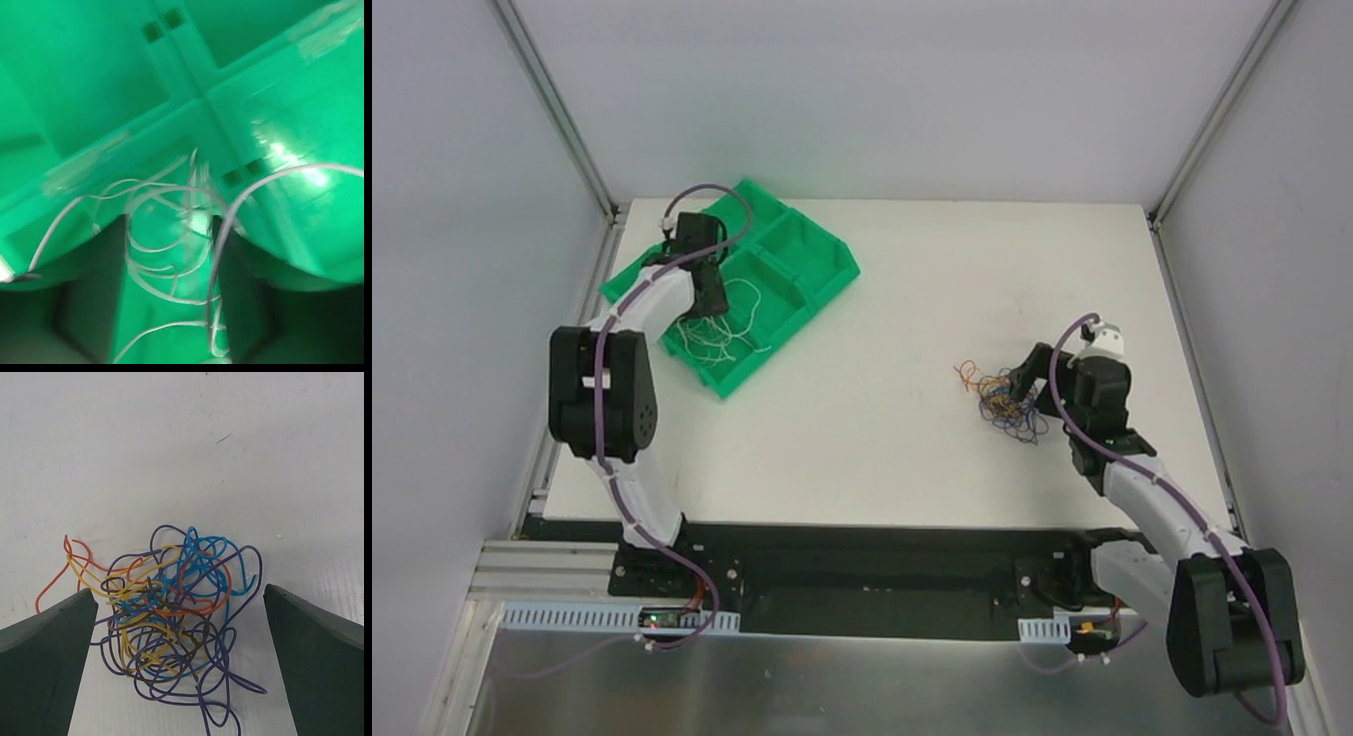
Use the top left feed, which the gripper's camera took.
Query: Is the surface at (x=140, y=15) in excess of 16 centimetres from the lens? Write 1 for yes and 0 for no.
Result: 0
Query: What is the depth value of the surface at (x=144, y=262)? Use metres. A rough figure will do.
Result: Its depth is about 0.22 metres.
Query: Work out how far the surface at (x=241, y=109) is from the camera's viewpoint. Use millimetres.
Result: The surface at (x=241, y=109) sits about 113 millimetres away.
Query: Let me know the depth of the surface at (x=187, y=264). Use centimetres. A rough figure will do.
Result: 22 centimetres or so.
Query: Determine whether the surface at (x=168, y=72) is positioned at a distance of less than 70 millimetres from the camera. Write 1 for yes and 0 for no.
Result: 0
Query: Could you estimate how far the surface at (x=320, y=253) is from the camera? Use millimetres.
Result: The camera is 206 millimetres from the surface at (x=320, y=253).
